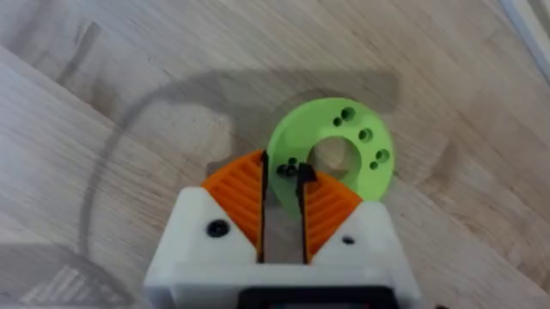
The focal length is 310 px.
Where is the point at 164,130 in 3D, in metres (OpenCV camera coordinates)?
(-0.077, -0.013, 0.213)

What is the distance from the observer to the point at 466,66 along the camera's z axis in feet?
0.77

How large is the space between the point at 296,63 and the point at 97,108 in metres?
0.14

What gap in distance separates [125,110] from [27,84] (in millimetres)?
60

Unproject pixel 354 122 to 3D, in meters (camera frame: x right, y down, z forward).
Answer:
(0.049, -0.018, 0.204)

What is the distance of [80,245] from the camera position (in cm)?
21.5

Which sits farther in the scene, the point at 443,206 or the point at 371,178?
the point at 443,206

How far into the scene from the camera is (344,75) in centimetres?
22.4

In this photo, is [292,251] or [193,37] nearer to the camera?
[193,37]

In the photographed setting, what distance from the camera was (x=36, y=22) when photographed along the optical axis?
0.20 metres

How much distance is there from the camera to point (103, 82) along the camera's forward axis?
20.4cm

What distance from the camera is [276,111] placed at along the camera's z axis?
0.725 feet

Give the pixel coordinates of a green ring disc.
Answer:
(344, 146)

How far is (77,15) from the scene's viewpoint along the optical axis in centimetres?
19.8

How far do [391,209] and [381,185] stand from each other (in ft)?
0.13

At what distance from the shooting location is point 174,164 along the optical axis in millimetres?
216

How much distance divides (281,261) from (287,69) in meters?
0.14
